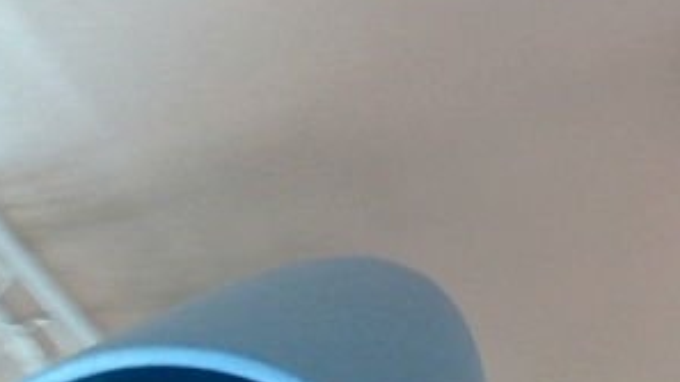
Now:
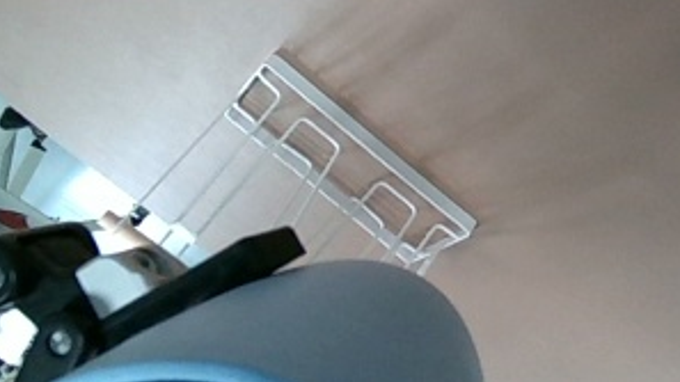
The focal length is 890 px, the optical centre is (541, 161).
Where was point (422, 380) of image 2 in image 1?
moved
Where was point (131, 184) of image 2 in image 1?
out of view
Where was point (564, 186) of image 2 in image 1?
hidden
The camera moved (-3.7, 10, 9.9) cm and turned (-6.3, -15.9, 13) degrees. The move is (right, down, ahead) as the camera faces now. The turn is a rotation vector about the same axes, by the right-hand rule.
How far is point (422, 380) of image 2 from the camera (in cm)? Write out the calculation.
In image 1: it moved, so can't triangulate
Depth by eye ~ 13.9 cm
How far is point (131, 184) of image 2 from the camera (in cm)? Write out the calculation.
In image 1: out of view, so can't triangulate
Depth by eye ~ 111.7 cm
